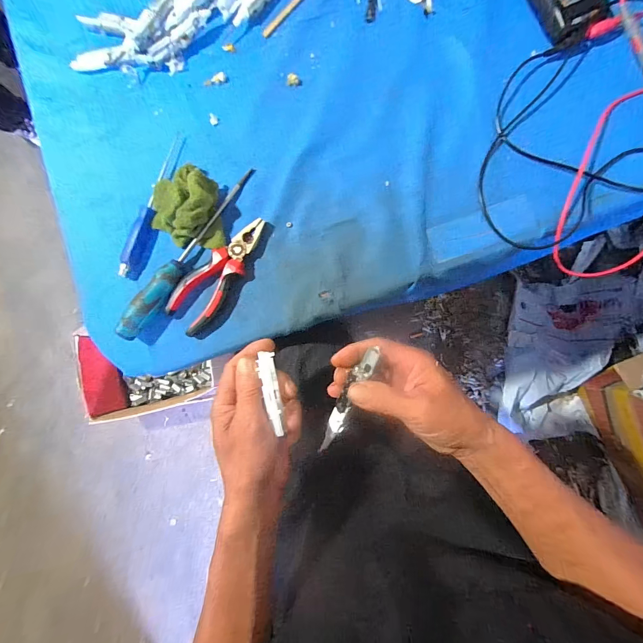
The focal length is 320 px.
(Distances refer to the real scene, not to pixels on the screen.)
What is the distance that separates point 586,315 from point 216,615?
1.015 metres

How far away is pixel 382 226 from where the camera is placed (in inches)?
14.61

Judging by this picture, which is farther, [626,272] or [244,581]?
[626,272]

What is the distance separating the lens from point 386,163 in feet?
1.245

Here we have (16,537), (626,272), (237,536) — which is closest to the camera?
(237,536)

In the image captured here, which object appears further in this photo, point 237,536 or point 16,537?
point 16,537

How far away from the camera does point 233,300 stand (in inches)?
15.34

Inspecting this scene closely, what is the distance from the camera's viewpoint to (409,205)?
369mm

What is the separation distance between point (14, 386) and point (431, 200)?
1479 millimetres

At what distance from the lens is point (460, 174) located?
0.368 metres

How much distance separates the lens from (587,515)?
268 mm

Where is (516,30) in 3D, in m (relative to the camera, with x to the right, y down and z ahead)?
(0.220, -0.328, 0.365)

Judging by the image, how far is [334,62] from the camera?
0.401 meters

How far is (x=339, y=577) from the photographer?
0.304m

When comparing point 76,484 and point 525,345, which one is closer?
point 525,345

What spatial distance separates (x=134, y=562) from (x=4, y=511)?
496mm

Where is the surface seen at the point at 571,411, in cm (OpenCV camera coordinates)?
(68.6, 24.8, 88.9)

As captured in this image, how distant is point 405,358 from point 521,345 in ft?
2.299

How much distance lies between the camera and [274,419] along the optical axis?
0.297m

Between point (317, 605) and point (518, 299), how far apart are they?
83.5 centimetres

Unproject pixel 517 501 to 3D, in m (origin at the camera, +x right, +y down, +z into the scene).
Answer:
(0.170, 0.157, 0.282)

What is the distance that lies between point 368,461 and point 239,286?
0.258 m

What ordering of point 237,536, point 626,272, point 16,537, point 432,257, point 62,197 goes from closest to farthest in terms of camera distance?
point 237,536 < point 432,257 < point 62,197 < point 626,272 < point 16,537
